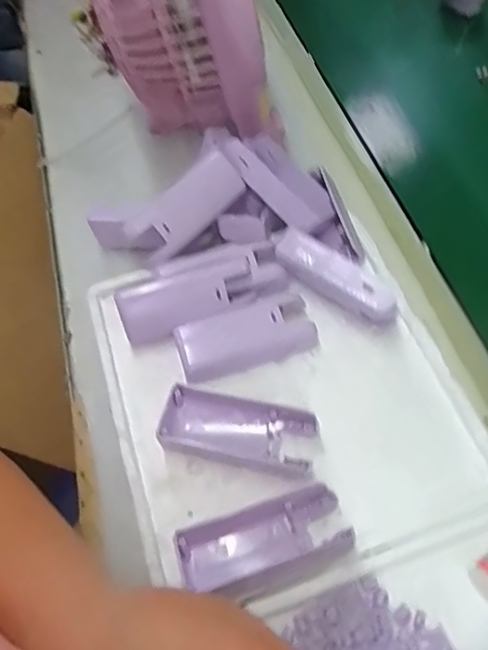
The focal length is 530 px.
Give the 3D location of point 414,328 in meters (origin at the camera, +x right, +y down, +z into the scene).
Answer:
(0.139, 0.004, 0.427)

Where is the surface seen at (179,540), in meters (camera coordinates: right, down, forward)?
(-0.041, 0.139, 0.335)

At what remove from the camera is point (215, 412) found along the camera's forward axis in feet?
1.31

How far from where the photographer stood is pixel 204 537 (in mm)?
345

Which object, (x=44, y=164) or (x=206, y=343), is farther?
(x=44, y=164)

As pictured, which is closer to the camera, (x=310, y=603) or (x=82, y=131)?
(x=310, y=603)

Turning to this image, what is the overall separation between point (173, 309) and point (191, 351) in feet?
0.12

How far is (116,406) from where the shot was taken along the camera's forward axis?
393 mm

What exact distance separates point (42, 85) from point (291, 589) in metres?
0.61

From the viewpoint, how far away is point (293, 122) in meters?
0.61

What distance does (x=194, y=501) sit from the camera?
0.36 m

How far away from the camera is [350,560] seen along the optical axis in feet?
1.09

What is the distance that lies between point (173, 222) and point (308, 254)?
0.381ft

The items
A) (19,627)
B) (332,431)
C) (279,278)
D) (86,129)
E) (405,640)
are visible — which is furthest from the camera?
(86,129)

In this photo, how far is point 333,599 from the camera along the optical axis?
323 mm

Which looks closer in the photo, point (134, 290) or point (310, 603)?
point (310, 603)

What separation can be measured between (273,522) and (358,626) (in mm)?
80

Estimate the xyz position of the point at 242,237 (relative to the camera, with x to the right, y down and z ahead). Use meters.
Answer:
(-0.001, -0.078, 0.475)

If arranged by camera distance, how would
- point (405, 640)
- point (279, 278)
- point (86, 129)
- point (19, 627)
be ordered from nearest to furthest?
1. point (19, 627)
2. point (405, 640)
3. point (279, 278)
4. point (86, 129)

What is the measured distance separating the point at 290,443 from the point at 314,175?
0.23m

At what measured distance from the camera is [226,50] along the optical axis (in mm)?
429

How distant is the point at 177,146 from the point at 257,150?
15.1cm

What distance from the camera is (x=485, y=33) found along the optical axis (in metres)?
0.73
